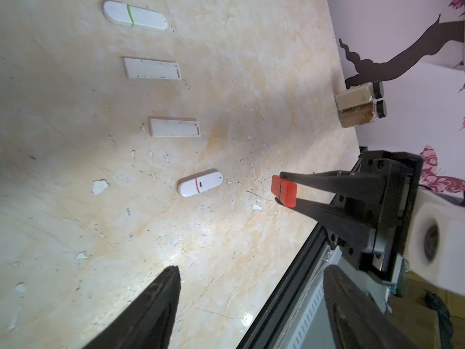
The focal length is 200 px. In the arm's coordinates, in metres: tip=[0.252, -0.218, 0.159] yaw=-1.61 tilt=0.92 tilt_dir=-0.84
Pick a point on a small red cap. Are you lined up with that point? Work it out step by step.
Small red cap: at (283, 188)
Going straight down, the gripper lands at: (151, 232)
Offset right in the picture ≈ 0.061 m
Offset up in the picture ≈ 0.042 m
Picture right, in the arm's axes = (cos(yaw), sin(yaw)) = (cos(-1.61), sin(-1.61)) = (-0.039, -0.999)
Picture up, in the arm's axes = (-sin(yaw), cos(yaw)) = (0.999, -0.039)
Move = offset right × picture right + offset up × picture up = 0.061 × (-0.039, -0.999) + 0.042 × (0.999, -0.039) = (0.040, -0.063) m
New position = tip + move = (0.252, -0.218) + (0.040, -0.063) = (0.292, -0.281) m
Distance to move = √(0.040² + (-0.063)²) = 0.075 m
Lined up (within 0.02 m)? 0.075 ≥ 0.02, so no
